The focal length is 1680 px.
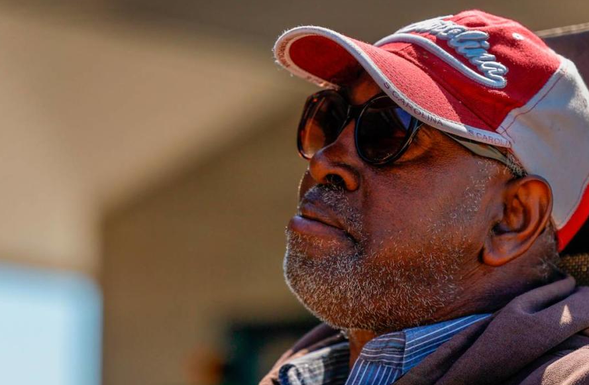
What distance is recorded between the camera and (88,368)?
16.9 metres

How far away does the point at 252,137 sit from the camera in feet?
53.7

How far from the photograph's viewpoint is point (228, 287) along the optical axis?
15.8m

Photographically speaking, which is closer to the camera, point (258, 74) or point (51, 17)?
point (51, 17)

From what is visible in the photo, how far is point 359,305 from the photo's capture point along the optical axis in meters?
4.02

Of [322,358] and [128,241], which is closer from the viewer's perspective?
[322,358]

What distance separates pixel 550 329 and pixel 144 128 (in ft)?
41.4

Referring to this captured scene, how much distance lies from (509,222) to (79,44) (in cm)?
1011

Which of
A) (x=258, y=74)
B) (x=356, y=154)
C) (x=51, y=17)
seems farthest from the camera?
(x=258, y=74)

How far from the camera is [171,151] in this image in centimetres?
1683

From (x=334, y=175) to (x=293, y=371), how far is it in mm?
570

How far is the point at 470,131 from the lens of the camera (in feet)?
12.9

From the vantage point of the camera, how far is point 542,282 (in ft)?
13.8

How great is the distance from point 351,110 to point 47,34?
938 centimetres

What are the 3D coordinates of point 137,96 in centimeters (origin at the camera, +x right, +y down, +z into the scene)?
(-142, -87, 1516)

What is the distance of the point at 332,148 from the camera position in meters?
4.17

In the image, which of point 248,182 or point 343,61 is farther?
point 248,182

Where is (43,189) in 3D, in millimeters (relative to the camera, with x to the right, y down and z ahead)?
(-2425, -26, 16187)

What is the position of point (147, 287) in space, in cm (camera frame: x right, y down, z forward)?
(-148, 95, 1686)

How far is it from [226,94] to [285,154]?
818mm

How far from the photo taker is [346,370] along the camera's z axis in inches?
182

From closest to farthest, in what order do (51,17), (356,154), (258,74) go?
(356,154)
(51,17)
(258,74)

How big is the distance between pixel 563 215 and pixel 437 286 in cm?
47
